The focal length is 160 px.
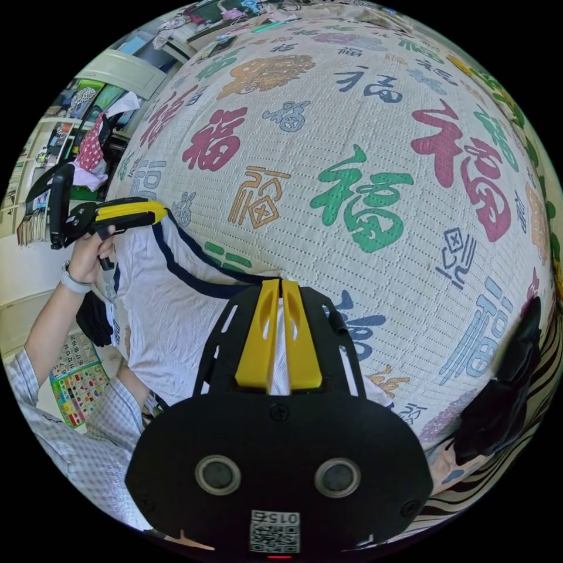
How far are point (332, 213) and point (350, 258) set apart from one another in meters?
0.047

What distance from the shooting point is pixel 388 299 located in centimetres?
14.0

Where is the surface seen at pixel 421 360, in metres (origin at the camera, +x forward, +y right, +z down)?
(0.136, 0.160, 0.085)

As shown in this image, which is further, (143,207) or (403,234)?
(143,207)

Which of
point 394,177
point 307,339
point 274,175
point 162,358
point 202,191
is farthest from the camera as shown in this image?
point 162,358

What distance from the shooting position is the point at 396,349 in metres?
0.145

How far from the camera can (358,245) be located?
14.0cm

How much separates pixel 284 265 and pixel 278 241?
24 mm

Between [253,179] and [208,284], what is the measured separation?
0.449 feet

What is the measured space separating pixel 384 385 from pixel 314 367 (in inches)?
6.69

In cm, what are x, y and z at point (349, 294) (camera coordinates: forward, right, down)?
(15.0, 6.5, 0.8)

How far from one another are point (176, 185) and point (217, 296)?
18.9 cm

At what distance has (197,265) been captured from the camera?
201 mm

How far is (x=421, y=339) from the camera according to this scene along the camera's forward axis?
13.4cm

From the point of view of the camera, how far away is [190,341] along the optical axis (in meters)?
0.233

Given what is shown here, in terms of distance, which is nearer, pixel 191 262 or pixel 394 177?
pixel 394 177

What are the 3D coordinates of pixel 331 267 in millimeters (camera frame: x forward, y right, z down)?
(151, 46, -18)

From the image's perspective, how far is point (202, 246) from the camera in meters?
0.195

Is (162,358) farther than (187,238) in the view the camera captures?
Yes

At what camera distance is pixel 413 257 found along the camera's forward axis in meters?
0.126

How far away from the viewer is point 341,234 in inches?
5.63

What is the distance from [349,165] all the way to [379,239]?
0.080 meters

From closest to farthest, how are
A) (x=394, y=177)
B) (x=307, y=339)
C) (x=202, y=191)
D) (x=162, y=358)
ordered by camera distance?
1. (x=307, y=339)
2. (x=394, y=177)
3. (x=202, y=191)
4. (x=162, y=358)
